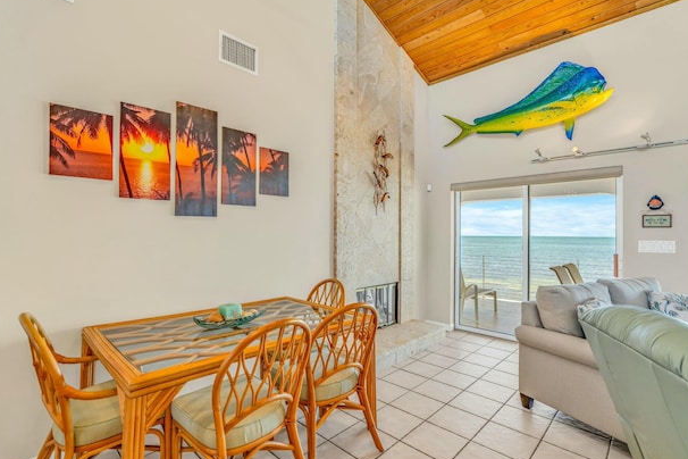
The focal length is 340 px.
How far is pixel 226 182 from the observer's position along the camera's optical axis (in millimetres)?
2609

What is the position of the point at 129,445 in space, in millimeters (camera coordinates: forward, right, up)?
(1238, -796, -802)

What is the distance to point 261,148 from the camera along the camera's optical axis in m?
2.86

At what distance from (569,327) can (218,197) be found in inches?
106

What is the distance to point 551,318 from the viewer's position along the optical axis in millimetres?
2427

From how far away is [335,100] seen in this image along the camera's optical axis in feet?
11.4

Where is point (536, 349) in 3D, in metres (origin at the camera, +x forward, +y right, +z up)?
(2.54, 1.43, -0.89)

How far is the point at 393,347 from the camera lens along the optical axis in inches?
138

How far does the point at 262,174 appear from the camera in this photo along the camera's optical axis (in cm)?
286

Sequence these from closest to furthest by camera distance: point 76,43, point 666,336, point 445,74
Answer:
point 666,336
point 76,43
point 445,74

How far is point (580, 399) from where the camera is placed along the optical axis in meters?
2.24

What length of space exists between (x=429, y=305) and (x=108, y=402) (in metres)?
3.98

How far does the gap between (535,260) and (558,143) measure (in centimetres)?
136

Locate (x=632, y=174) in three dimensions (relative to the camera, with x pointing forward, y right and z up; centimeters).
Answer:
(334, 282, 54)

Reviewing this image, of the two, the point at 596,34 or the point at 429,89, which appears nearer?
the point at 596,34

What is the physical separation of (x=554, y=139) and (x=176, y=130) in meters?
3.84

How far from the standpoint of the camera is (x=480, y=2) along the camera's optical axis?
11.5ft

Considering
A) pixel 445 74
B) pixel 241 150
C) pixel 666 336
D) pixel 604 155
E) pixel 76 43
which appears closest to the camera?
pixel 666 336

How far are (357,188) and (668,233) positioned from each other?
2954 mm

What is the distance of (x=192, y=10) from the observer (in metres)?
2.44

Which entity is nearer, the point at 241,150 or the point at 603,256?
the point at 241,150

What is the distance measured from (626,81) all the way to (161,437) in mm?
4769
